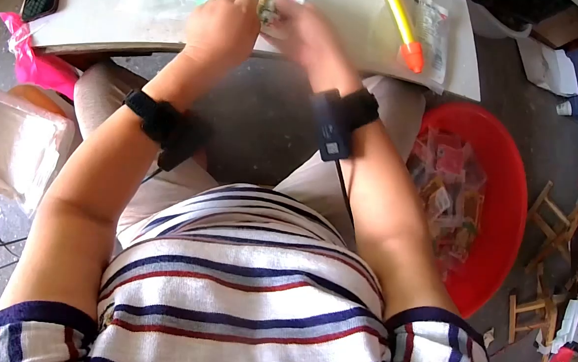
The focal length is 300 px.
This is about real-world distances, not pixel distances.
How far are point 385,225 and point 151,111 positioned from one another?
0.262m

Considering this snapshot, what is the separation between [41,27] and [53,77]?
9.2 cm

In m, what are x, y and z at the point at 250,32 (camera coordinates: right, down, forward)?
(-0.036, -0.154, 0.288)

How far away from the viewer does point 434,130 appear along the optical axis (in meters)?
0.863

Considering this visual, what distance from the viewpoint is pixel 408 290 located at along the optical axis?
0.778 ft

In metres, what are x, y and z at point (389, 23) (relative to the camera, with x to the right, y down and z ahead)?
(0.164, -0.231, 0.397)

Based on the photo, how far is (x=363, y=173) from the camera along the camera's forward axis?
12.58 inches

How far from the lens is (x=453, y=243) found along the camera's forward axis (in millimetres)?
936

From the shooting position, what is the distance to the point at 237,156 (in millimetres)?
836

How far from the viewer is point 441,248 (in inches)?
36.57

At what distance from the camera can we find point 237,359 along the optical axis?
17.2cm

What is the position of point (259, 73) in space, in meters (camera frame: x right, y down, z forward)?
(-0.076, -0.303, 0.820)

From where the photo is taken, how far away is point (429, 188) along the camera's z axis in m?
0.890

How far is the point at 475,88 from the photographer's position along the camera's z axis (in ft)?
1.418

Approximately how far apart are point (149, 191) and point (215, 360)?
1.027 ft

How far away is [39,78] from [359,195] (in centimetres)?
50.2
